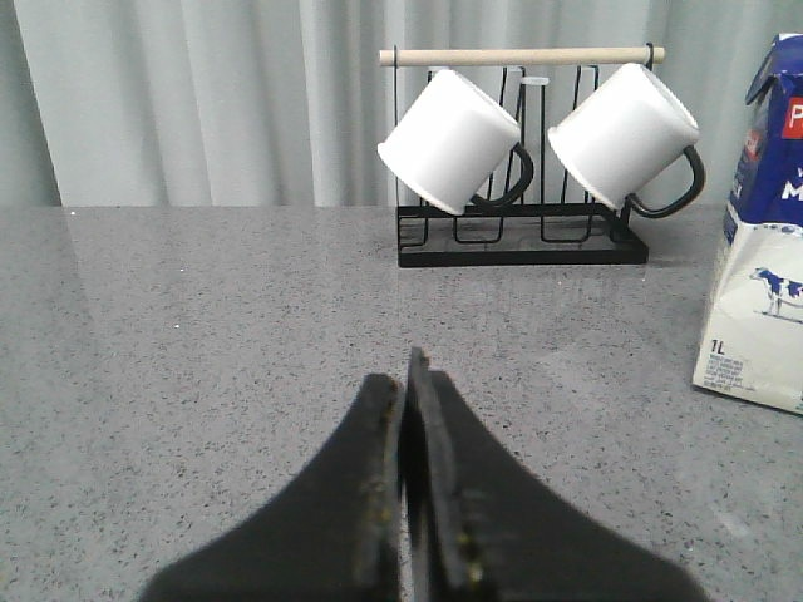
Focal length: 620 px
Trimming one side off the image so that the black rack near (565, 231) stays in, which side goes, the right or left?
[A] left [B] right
[A]
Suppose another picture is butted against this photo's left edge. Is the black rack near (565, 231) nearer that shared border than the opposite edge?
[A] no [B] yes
[A]
